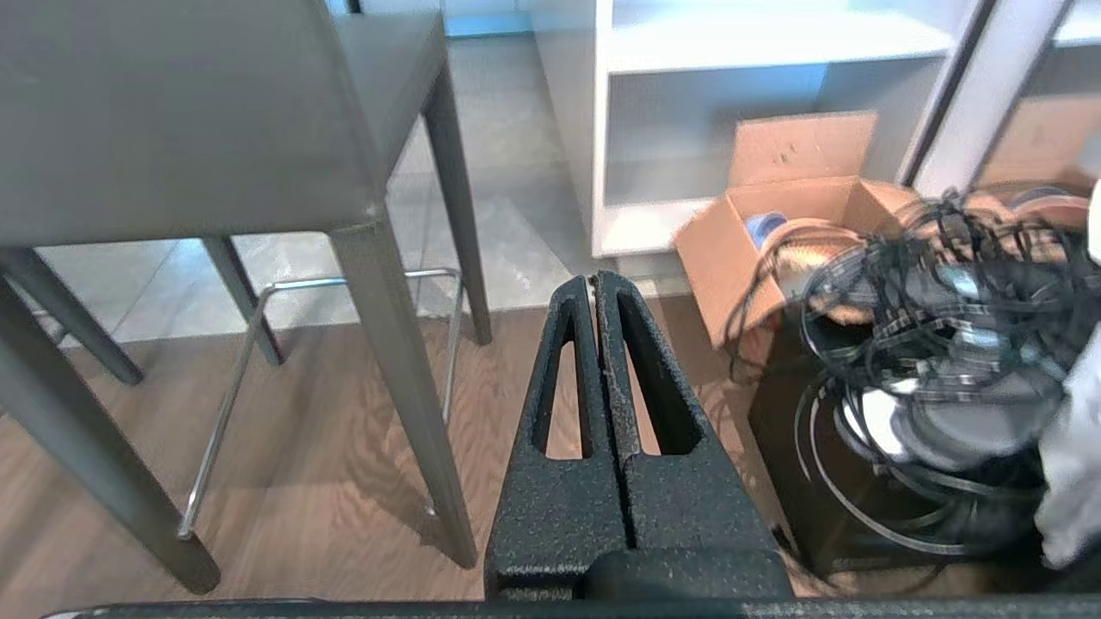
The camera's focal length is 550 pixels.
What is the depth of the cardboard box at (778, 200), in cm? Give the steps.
Actual size ≈ 40.4 cm
Opposite edges: (684, 268), (872, 133)
Apparent size = √((872 - 684)² + (268 - 133)²) = 231 px
Distance = focal length · actual size / apparent size = 550 · 40.4 / 231 = 96.2 cm
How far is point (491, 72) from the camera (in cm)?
217.5
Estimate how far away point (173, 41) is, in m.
0.31
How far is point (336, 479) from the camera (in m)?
0.86
